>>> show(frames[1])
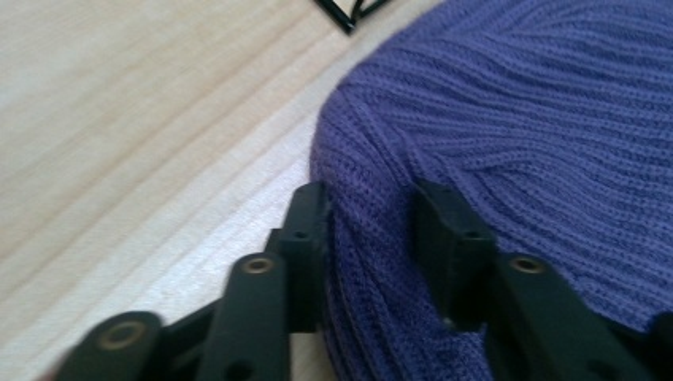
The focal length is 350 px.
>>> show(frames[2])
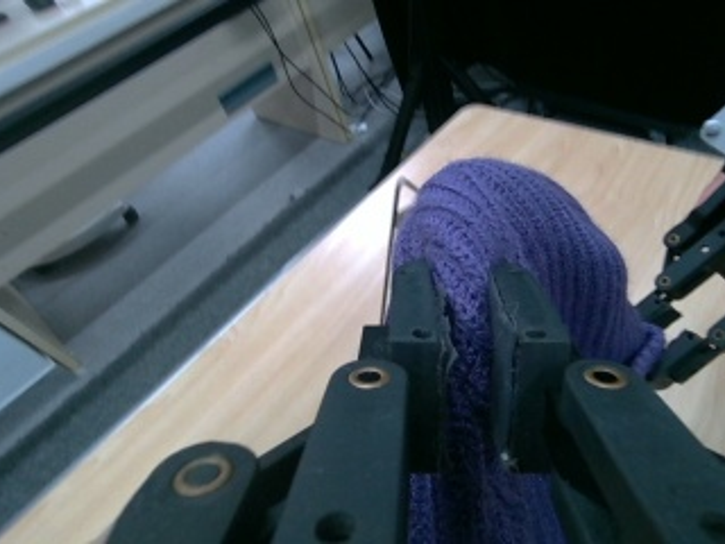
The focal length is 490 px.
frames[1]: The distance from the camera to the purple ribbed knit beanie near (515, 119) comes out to eleven centimetres.
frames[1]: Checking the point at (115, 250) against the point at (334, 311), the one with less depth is the point at (334, 311).
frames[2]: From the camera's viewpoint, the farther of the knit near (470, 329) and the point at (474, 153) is the point at (474, 153).
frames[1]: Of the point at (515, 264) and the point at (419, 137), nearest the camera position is the point at (515, 264).
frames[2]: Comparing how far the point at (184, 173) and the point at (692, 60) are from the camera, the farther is the point at (184, 173).
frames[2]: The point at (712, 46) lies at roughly one hundred nine centimetres from the camera.
